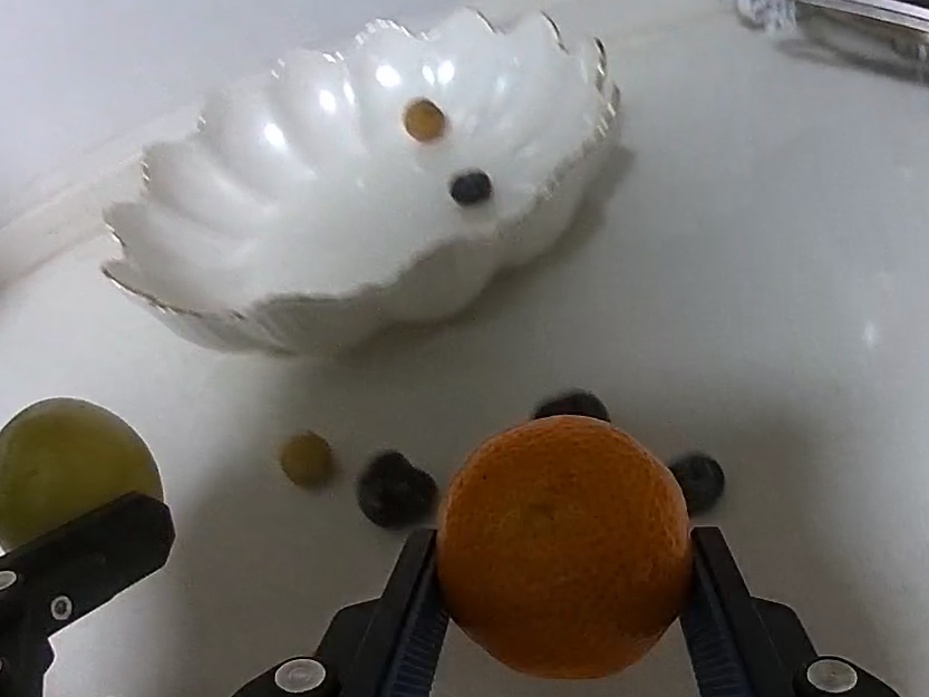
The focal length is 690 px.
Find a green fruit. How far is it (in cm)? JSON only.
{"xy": [66, 456], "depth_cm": 12.1}
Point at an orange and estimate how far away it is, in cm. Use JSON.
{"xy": [562, 547], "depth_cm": 9.9}
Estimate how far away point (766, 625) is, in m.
0.09
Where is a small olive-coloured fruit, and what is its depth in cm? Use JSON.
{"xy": [308, 461], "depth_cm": 25.7}
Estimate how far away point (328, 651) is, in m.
0.08
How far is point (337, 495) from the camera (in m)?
0.26
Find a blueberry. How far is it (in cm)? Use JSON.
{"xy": [395, 491], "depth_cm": 23.6}
